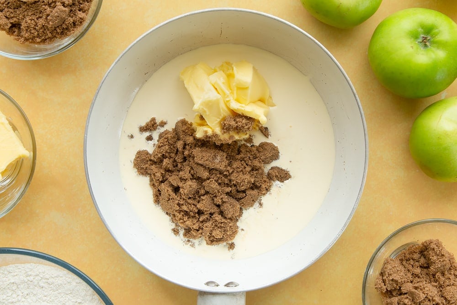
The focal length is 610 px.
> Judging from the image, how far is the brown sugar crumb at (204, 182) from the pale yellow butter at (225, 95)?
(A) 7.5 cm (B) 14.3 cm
(A)
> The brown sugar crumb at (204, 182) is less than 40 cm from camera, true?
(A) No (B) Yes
(A)
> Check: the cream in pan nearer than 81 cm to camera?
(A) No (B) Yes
(B)
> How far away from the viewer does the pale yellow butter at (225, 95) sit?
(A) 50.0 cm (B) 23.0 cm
(A)
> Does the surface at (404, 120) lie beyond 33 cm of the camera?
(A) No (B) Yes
(B)
